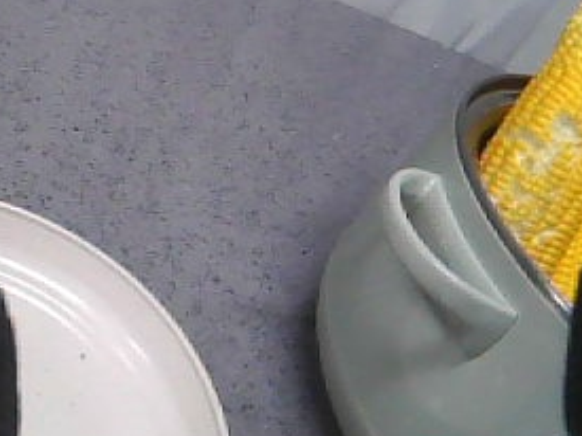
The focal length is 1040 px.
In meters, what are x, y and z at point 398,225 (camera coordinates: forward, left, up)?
(0.378, -0.039, -0.003)

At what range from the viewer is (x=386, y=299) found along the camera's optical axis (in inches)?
16.78

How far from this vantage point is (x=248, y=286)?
20.18 inches

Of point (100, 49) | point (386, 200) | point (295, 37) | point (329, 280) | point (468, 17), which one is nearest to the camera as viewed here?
point (386, 200)

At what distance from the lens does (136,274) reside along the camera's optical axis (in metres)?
0.477

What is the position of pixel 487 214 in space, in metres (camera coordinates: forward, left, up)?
(0.393, -0.073, 0.001)

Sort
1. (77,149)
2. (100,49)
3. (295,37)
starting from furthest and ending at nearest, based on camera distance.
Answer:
(295,37) > (100,49) > (77,149)

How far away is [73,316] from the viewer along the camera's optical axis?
16.67 inches

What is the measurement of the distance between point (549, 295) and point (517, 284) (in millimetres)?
12

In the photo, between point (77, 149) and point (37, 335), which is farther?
point (77, 149)

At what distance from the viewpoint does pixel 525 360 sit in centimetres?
37.8

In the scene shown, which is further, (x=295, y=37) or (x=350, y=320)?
(x=295, y=37)

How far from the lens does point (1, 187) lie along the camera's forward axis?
18.54 inches

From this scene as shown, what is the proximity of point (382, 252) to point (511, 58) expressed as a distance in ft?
1.703

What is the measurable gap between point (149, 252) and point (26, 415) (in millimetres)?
121

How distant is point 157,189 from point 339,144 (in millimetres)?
164

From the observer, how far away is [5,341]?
0.118m

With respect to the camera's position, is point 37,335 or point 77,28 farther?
point 77,28

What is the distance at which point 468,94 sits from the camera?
46.1 cm

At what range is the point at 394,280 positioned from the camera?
424mm

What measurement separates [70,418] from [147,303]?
54 mm

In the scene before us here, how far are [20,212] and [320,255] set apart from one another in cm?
18.8

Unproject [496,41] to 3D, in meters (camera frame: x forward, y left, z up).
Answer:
(0.883, -0.175, 0.150)
